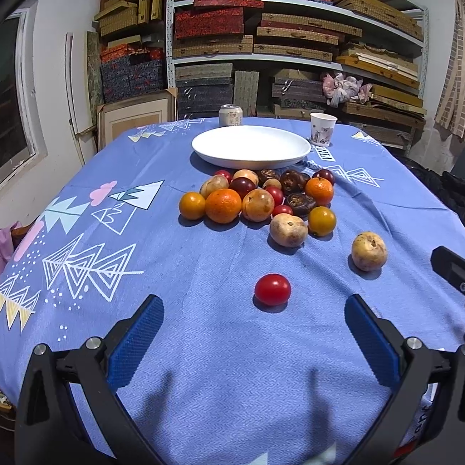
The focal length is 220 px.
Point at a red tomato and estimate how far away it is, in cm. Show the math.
Location: (272, 289)
Edge pixels: (254, 290), (291, 290)
Span in pixels = 291 - 254 = 37 px
Actual span: about 3.4 cm
Depth = focal length * actual span / span in pixels = 220 * 3.4 / 37 = 20.2 cm
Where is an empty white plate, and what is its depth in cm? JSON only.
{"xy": [251, 147], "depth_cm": 48.8}
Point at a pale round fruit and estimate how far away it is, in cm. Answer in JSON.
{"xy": [369, 251], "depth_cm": 21.9}
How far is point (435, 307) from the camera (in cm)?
18.5
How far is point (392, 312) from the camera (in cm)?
19.0
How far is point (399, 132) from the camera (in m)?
1.288
